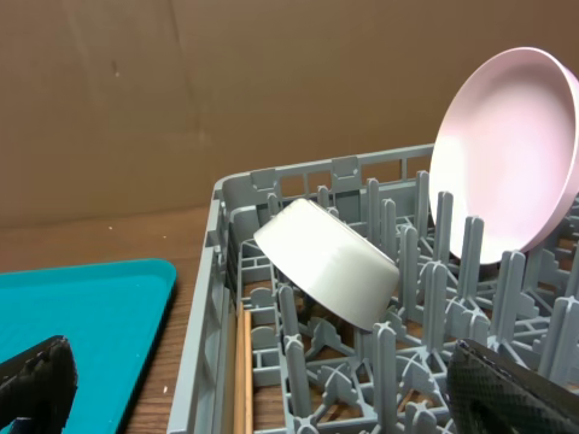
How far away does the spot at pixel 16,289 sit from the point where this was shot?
approx. 18.6 inches
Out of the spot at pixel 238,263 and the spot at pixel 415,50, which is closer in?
the spot at pixel 238,263
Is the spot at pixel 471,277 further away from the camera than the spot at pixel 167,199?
no
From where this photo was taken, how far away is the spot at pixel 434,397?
approx. 10.8 inches
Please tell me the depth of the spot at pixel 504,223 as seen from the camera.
approx. 13.6 inches
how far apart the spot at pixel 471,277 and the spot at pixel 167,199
approx. 18.4 inches
